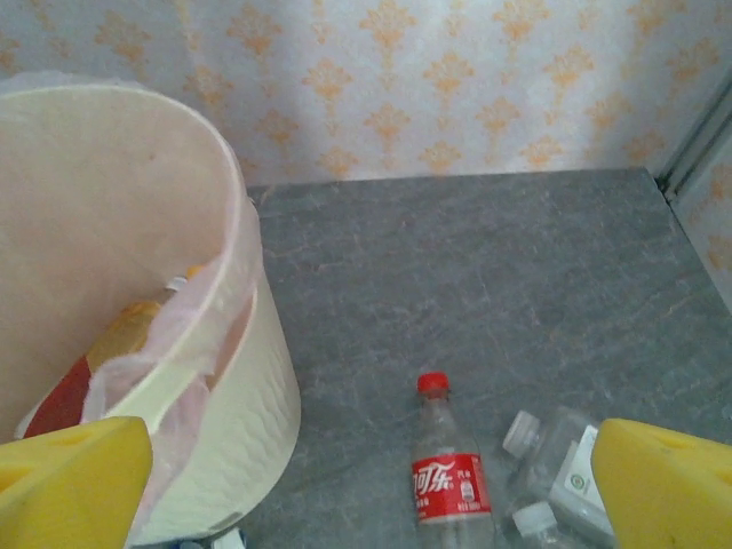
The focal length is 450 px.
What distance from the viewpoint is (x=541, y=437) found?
394mm

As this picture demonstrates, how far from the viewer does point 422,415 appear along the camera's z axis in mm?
433

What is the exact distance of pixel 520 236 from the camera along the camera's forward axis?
0.582m

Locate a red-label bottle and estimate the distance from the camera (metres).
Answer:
(448,486), 0.361 metres

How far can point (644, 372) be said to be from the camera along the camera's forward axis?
47.2 cm

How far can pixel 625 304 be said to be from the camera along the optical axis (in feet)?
1.704

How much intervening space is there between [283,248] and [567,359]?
1.203 ft

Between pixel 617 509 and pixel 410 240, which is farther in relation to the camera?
pixel 410 240

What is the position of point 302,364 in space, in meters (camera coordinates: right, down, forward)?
(-0.075, 0.103, 0.493)

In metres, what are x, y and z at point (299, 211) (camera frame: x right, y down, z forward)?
(-0.099, -0.083, 0.622)

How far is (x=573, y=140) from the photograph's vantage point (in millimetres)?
607

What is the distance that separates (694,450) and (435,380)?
363 millimetres

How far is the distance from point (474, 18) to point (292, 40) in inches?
7.76

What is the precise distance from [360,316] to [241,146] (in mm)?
282

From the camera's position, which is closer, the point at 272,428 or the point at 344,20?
the point at 272,428

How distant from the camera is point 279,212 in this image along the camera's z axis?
0.622 metres

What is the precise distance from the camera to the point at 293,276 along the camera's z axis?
56.0 centimetres

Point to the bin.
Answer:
[173,379]

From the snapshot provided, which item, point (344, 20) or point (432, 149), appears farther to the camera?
point (432, 149)
